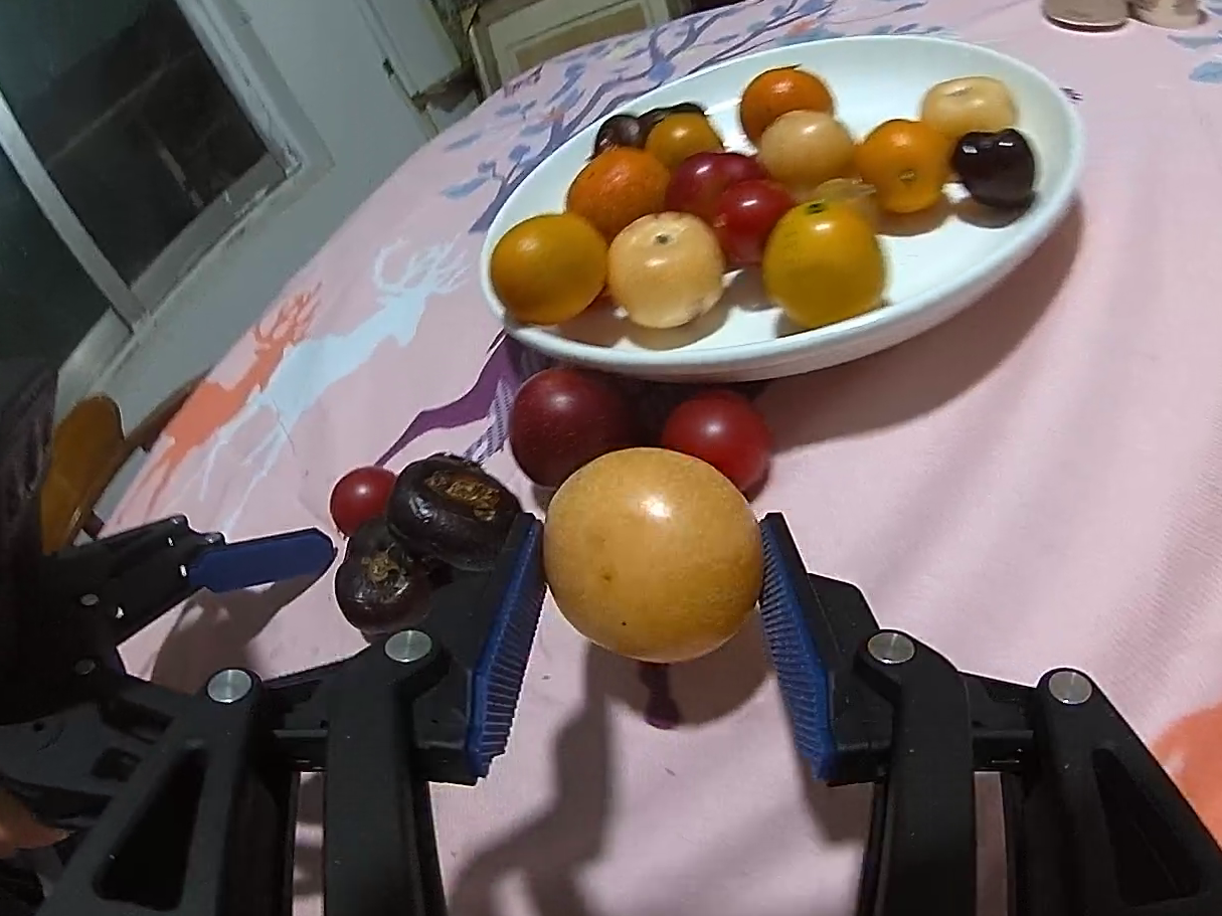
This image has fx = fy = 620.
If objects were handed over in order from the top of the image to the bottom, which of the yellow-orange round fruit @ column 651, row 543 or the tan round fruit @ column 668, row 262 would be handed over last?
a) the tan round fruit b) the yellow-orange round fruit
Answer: b
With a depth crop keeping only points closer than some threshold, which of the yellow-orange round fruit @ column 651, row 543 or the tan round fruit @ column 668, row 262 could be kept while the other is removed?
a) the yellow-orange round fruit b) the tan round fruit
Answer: a
